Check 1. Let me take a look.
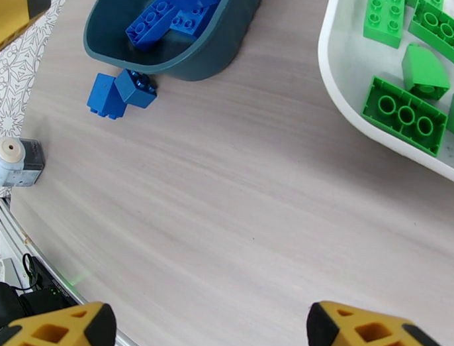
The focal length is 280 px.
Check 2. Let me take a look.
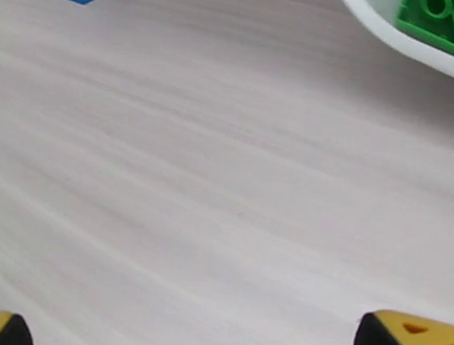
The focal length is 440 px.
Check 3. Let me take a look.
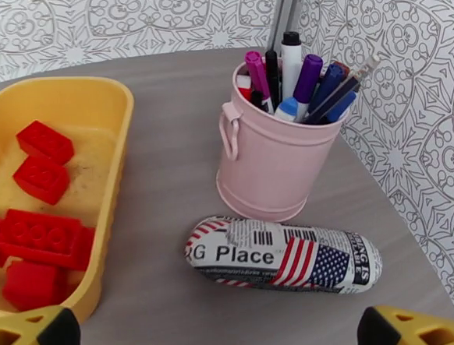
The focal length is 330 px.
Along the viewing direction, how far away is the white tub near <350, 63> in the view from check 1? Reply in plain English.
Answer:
That's 19.0cm.
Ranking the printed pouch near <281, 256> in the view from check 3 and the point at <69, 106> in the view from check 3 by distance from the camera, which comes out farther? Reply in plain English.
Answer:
I think the point at <69, 106> in the view from check 3.
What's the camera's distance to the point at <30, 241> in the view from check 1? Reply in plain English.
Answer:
Close to 38.0cm.
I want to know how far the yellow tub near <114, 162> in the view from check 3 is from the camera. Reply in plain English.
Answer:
I'd estimate 22.8cm.
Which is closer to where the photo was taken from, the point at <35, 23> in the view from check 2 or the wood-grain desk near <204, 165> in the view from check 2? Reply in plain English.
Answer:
The wood-grain desk near <204, 165> in the view from check 2 is closer to the camera.
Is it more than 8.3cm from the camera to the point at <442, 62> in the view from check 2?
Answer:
Yes.
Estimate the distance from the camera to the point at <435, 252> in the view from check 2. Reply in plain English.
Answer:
I'd say 19.8cm.
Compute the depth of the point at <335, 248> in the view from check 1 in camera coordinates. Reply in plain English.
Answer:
The depth is 19.2cm.
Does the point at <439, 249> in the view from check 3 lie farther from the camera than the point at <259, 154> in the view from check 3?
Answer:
Yes.
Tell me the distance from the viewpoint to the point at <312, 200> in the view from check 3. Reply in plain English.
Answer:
The camera is 32.0cm from the point at <312, 200> in the view from check 3.
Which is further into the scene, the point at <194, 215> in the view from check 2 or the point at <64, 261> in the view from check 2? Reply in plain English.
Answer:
That would be the point at <64, 261> in the view from check 2.
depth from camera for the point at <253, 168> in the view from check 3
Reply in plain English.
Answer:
That's 24.9cm.
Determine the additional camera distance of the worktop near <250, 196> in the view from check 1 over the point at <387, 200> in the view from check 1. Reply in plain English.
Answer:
It's 4.5cm deeper.
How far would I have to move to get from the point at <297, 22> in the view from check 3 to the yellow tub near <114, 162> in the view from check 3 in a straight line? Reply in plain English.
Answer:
Approximately 43.5cm.
